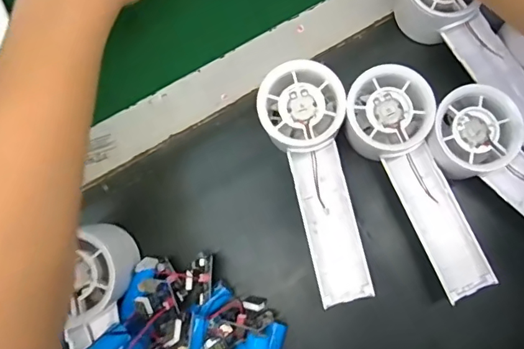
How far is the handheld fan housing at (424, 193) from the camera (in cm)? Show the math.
Edge pixels: (373, 67), (455, 305)
Actual span ≈ 16.9 cm
Span in the image = sqrt((455 - 373)^2 + (305 - 67)^2) = 252 px
Focal length ≈ 490 px
Depth = focal length * actual span / span in the image = 490 * 16.9 / 252 = 32.9 cm
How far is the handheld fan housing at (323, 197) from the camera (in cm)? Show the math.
Edge pixels: (291, 60), (357, 300)
Actual span ≈ 16.9 cm
Span in the image = sqrt((357 - 291)^2 + (300 - 60)^2) = 249 px
Depth = focal length * actual span / span in the image = 490 * 16.9 / 249 = 33.3 cm
